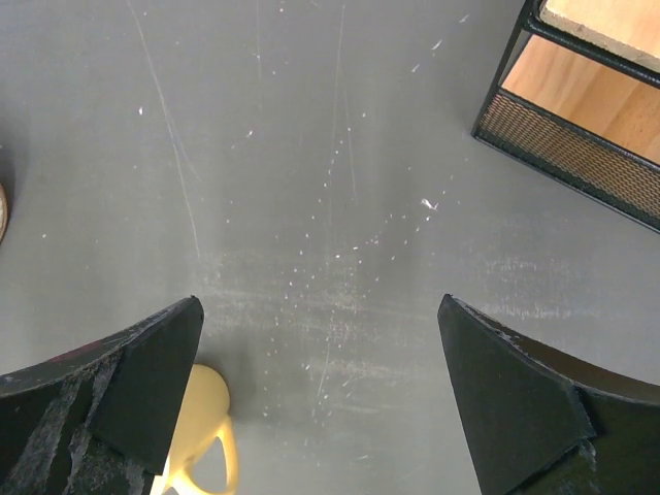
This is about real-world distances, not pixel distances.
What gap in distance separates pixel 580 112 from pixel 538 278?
0.382ft

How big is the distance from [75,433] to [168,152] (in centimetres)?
32.9

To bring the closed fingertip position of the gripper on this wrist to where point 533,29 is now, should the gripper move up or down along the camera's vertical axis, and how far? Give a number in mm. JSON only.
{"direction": "up", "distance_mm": 103}

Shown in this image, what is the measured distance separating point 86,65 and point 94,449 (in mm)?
419

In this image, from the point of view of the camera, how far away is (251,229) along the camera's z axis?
1.132 feet

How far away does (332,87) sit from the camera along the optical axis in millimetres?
328

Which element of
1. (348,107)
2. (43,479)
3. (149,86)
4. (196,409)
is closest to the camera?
(43,479)

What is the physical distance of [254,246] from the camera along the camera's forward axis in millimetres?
344

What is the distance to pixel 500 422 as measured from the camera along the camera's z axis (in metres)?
0.10

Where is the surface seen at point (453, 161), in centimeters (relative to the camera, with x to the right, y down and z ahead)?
(9.3, -6.8, 30.6)

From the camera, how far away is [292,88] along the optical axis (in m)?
0.34

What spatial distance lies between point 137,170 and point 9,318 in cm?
21.1

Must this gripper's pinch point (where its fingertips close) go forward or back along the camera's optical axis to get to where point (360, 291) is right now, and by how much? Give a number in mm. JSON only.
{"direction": "forward", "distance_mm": 174}

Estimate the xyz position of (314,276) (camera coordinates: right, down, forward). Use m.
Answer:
(-0.013, 0.021, 0.332)

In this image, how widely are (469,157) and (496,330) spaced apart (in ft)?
0.73

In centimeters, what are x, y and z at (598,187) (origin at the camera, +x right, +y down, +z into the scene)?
(17.9, -4.3, 26.7)

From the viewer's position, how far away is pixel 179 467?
0.848 feet

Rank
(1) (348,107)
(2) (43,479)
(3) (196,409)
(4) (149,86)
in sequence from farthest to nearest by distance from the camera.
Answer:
(4) (149,86) → (1) (348,107) → (3) (196,409) → (2) (43,479)

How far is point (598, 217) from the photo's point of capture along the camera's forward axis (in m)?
0.28

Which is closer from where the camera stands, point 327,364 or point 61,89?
point 327,364

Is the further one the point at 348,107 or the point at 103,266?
the point at 103,266

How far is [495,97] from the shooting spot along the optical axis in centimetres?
22.3

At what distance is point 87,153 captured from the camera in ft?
1.26

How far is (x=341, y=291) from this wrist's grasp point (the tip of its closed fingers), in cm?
17.9

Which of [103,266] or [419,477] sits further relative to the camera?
[103,266]

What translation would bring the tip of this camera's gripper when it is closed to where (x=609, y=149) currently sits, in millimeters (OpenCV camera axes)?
(143, -71, 49)

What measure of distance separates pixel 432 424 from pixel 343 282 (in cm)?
12.9
